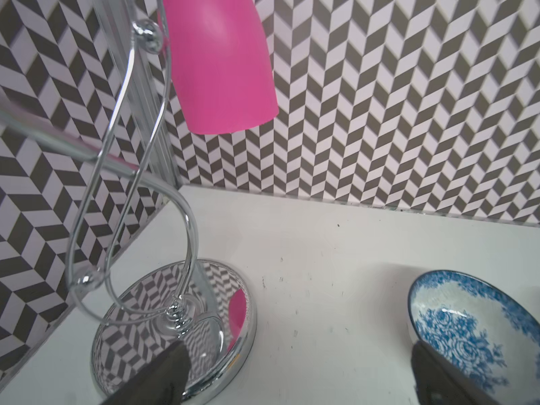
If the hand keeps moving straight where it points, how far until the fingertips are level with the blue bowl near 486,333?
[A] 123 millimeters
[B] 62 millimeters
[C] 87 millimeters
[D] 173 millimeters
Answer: C
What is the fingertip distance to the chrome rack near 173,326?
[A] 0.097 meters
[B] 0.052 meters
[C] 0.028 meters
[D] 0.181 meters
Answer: D
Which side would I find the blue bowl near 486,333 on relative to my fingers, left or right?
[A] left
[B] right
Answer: B
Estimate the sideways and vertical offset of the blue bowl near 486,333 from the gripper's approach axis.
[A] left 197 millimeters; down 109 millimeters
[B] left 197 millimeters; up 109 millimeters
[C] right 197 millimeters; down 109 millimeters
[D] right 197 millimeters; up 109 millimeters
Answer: C
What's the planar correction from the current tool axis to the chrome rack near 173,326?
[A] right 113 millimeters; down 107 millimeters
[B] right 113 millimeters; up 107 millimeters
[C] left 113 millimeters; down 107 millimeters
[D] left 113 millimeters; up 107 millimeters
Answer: C
